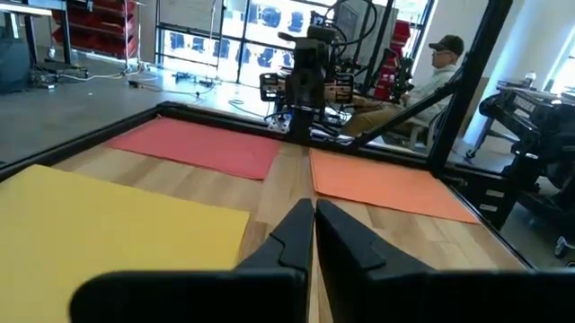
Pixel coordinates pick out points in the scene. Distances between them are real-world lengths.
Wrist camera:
- d(the spot at (550,56), the spot at (327,34)): 4085 mm
- d(the spot at (20,309), the spot at (222,234)): 187 mm
- d(the spot at (74,236), the spot at (89,48)): 4675 mm
- the spot at (20,309) range from camera: 230 mm
- the spot at (550,56) vs the spot at (327,34) nearer camera: the spot at (327,34)
- the spot at (245,204) depth from viewpoint: 439 mm
- range to the spot at (222,234): 360 mm
- the spot at (74,236) depth: 311 mm
